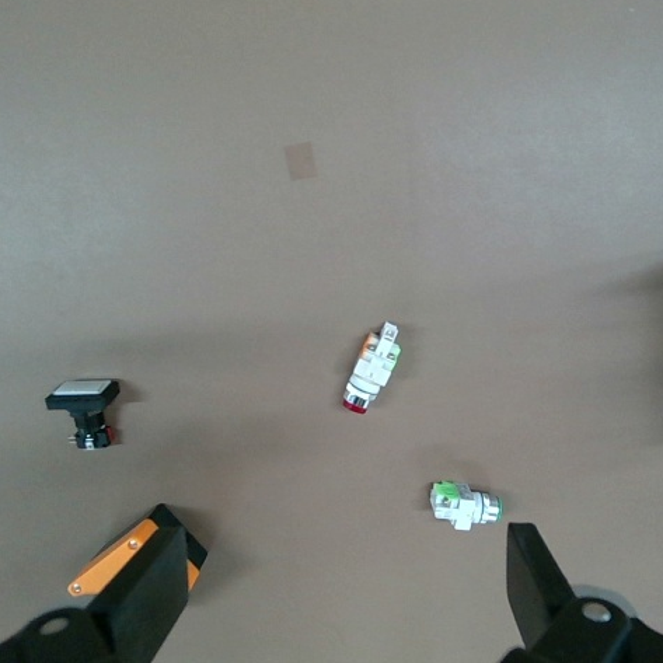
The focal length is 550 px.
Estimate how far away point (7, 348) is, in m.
0.482
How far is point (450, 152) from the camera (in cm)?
46.7
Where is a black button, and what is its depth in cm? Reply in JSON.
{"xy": [83, 409], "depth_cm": 46.2}
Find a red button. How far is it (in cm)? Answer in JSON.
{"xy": [373, 369], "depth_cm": 46.4}
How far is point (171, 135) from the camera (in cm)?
45.6
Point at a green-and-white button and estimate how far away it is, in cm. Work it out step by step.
Location: (464, 505)
Endpoints: (466, 484), (466, 530)
Span in pixels = 530 - 484 = 46 px
Real span ~ 4.2 cm
Depth = focal length * real span / span in pixels = 550 * 4.2 / 46 = 50.2 cm
